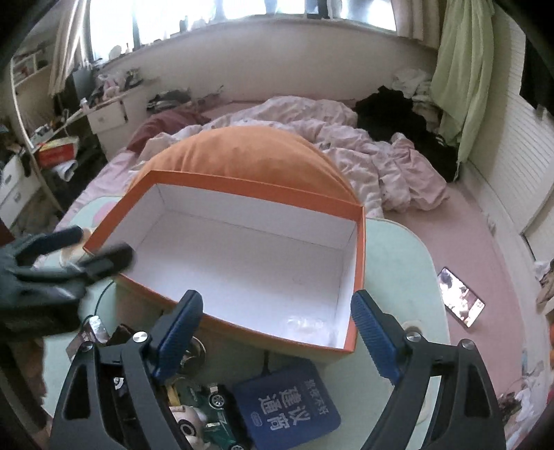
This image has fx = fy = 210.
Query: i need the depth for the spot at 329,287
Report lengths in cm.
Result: About 19.6 centimetres from the camera.
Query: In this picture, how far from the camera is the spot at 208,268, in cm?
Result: It's about 20.8 centimetres away.
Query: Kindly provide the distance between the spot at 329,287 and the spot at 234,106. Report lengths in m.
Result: It's about 1.293 metres.
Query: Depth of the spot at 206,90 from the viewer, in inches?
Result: I'd estimate 44.6 inches.
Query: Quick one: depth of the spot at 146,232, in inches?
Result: That's 9.2 inches.
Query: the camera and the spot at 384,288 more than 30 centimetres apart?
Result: nope
